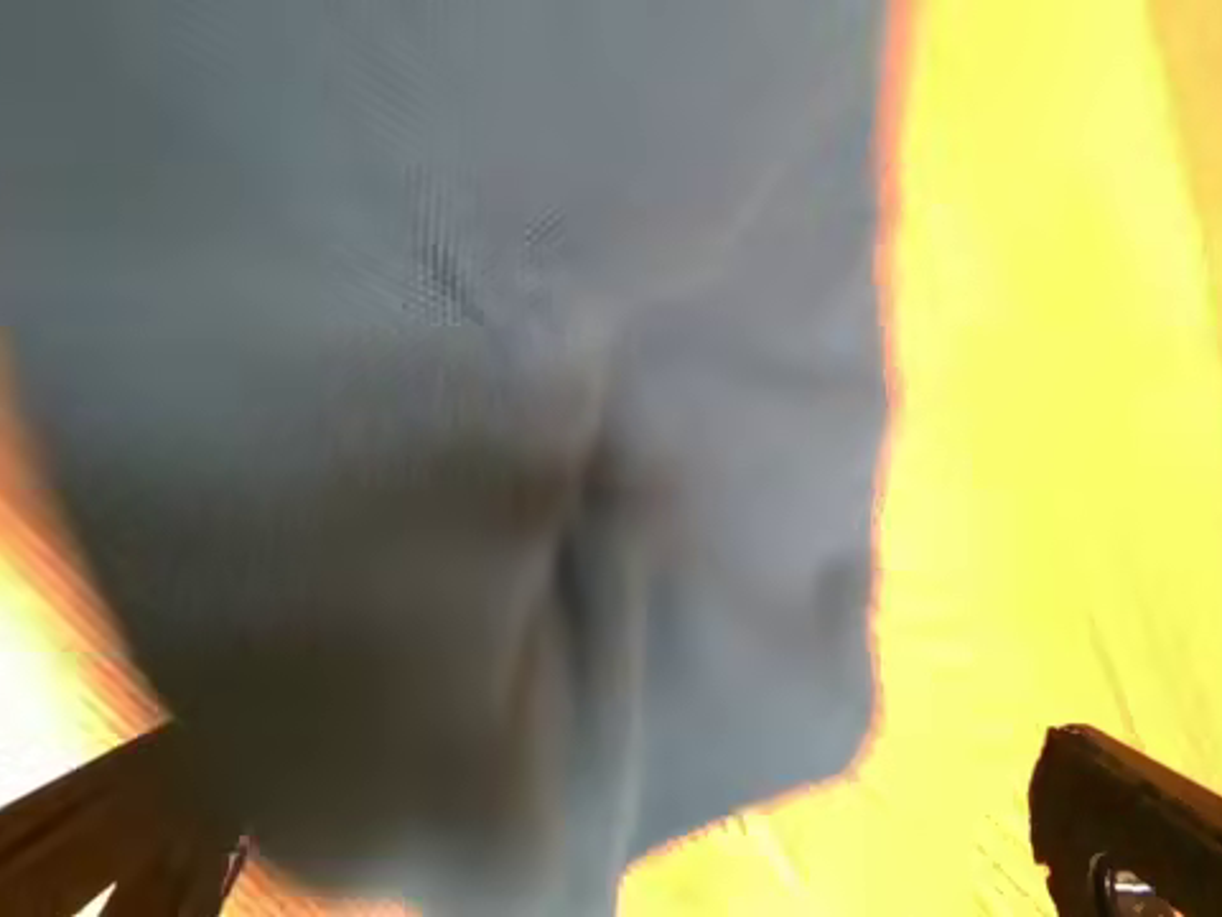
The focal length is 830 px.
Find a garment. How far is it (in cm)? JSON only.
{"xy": [502, 370], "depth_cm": 25.5}
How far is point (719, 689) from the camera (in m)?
0.318
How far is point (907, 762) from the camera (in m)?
0.382
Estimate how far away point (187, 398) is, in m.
0.210
